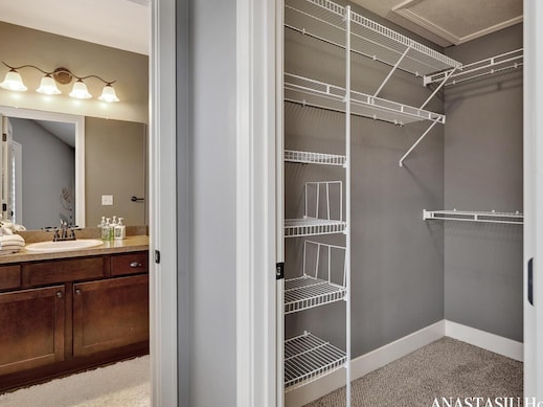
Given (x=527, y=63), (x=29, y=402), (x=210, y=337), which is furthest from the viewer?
(x=29, y=402)

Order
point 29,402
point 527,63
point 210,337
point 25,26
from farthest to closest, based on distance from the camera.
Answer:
point 25,26, point 29,402, point 210,337, point 527,63

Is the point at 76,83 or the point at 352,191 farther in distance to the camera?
the point at 76,83

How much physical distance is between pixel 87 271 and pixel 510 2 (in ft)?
11.1

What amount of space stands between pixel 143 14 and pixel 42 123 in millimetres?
1249

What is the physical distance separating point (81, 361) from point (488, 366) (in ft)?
9.49

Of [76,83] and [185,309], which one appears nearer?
[185,309]

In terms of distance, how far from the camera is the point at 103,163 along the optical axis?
3.02m

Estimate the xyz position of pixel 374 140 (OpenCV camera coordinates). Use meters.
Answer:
(0.72, -0.44, 2.42)

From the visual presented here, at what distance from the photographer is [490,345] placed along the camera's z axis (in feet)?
8.89

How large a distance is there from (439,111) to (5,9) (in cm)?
342

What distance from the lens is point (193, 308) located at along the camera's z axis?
1568mm

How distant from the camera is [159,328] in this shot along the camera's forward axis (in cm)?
154

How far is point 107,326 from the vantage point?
2.49 meters

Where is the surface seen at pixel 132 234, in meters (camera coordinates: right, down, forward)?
(-1.31, 0.29, 3.16)

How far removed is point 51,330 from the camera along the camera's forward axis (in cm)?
227

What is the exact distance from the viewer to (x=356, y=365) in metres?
2.27

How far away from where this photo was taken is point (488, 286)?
2733 millimetres

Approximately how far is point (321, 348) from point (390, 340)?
83 cm

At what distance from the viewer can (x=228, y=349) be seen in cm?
130

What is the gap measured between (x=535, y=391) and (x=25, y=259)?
2.58 metres

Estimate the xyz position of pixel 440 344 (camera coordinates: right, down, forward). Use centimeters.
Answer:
(136, 114, 280)

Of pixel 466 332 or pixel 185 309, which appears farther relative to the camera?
pixel 466 332
